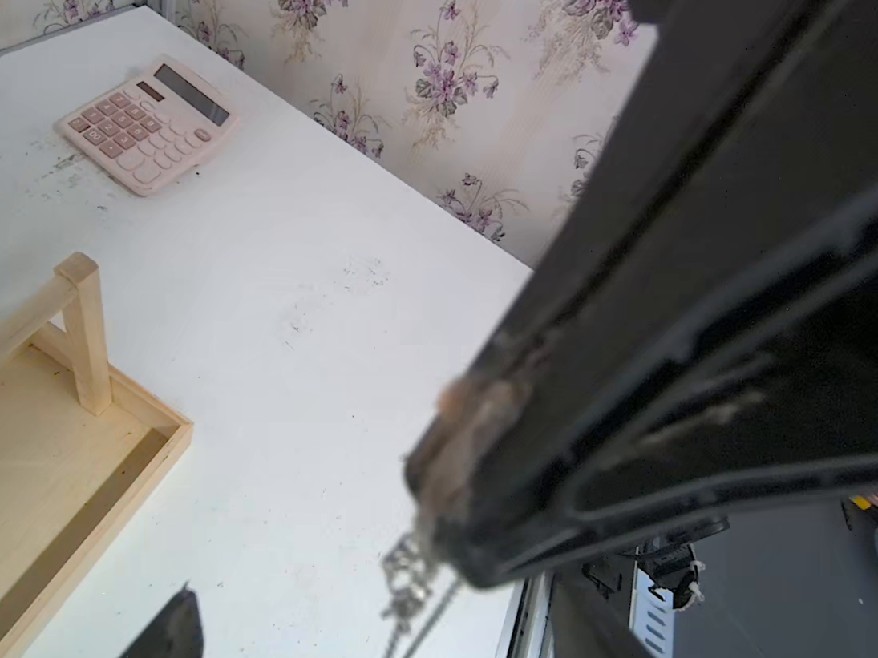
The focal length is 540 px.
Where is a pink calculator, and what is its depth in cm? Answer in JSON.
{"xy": [153, 127], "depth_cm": 56.9}
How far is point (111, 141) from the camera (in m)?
0.547
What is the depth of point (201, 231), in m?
0.540
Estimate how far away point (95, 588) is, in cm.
34.7
